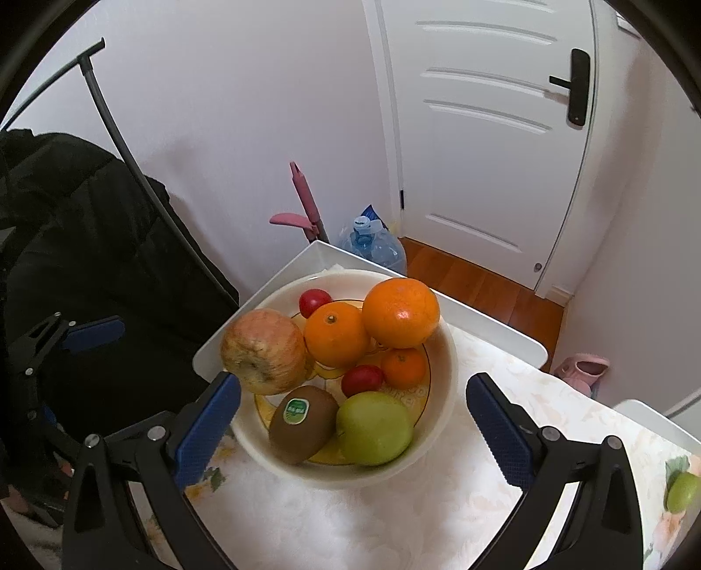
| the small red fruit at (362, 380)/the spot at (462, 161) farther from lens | spot at (462, 161) |
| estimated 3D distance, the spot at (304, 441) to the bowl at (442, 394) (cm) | 10.6 |
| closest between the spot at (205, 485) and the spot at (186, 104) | spot at (205, 485) |
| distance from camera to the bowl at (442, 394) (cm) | 18.4 |
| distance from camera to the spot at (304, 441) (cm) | 16.6 |
